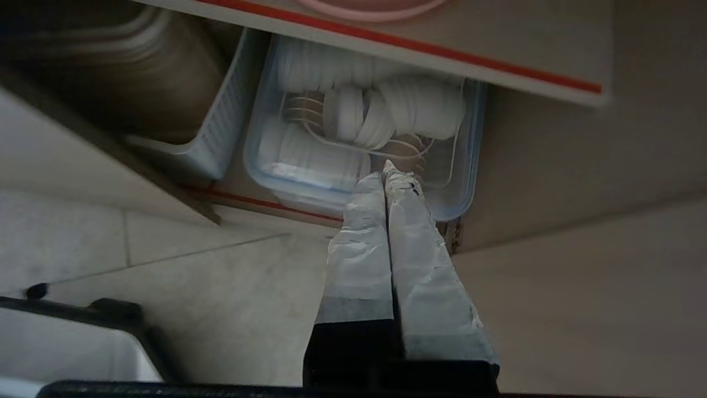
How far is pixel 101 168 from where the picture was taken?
0.340m

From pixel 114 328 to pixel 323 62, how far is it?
44.4cm

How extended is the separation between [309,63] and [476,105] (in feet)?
0.793

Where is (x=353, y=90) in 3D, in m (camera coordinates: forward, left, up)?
(0.495, 0.002, 0.153)

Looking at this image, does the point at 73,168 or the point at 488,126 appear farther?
the point at 488,126

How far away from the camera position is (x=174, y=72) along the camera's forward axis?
1.421 ft

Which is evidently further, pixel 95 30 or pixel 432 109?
pixel 432 109

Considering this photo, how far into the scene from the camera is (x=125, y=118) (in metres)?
0.516

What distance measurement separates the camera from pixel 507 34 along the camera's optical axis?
0.295 m

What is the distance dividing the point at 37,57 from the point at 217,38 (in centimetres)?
20.7

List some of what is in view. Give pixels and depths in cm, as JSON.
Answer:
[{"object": "white slatted basket", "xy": [221, 127], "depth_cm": 53.9}]

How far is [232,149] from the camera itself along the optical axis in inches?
25.03

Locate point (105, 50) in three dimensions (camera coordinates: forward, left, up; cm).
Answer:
(36.7, 25.9, 15.6)

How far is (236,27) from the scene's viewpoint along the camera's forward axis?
50.8 centimetres

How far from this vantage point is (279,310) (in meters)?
0.691

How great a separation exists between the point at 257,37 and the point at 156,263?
1.522 ft

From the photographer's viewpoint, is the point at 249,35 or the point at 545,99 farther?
the point at 249,35

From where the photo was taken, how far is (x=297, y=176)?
45.3cm
